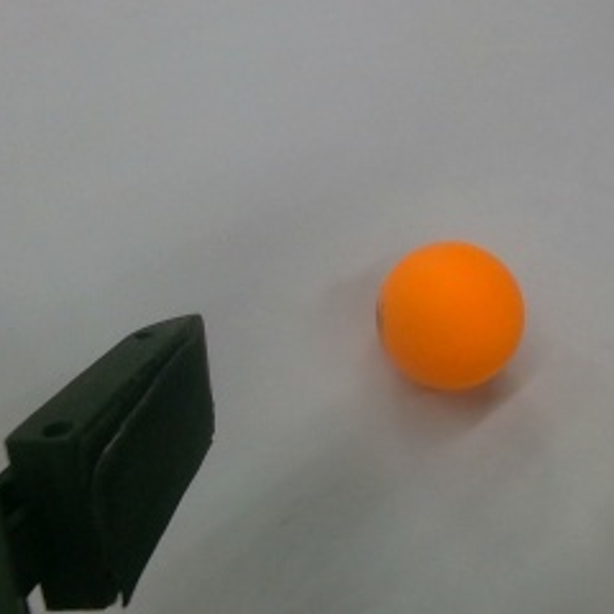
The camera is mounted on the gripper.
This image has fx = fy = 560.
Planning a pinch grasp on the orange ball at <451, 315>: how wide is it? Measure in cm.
3.8 centimetres.
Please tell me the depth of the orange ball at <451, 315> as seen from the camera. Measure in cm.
13.7 centimetres.
